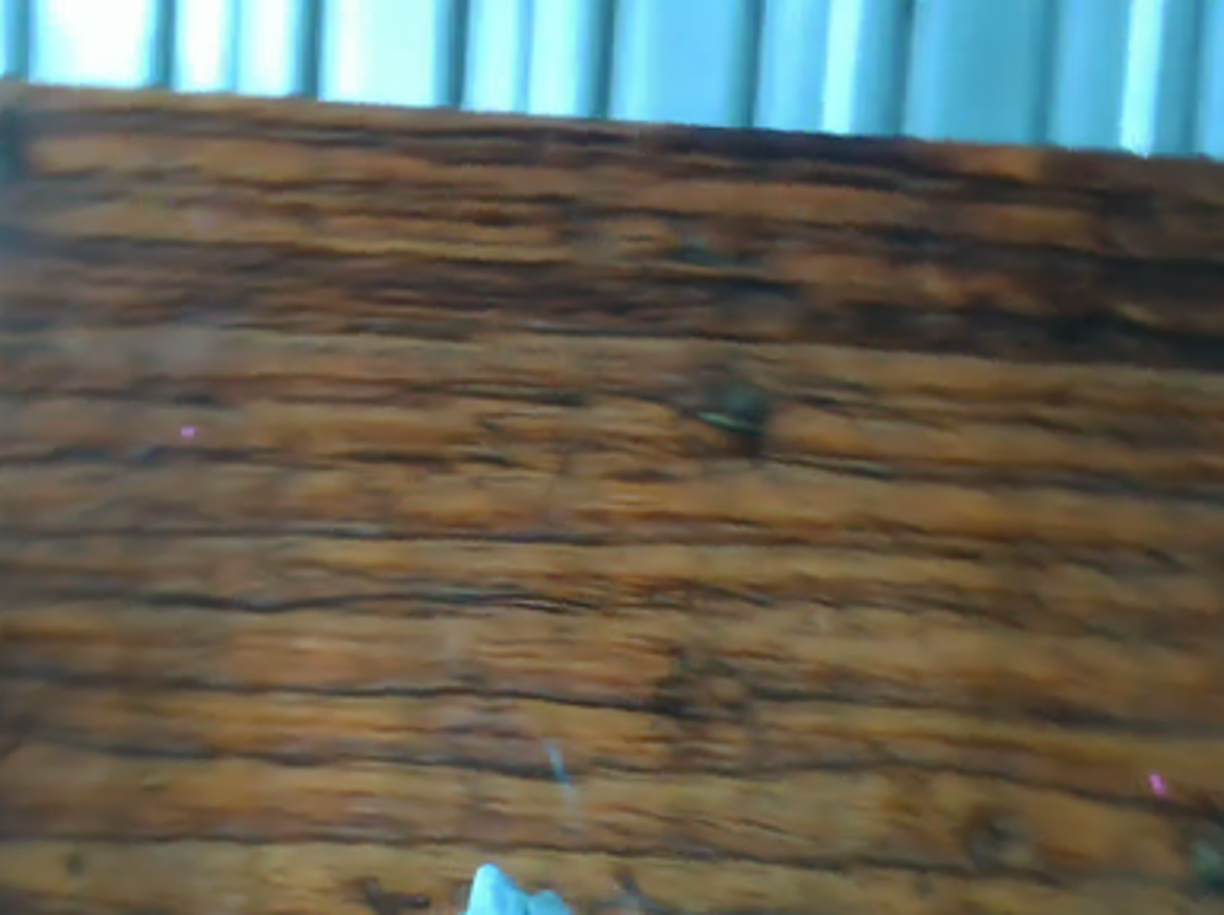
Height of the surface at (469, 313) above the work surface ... 0 centimetres
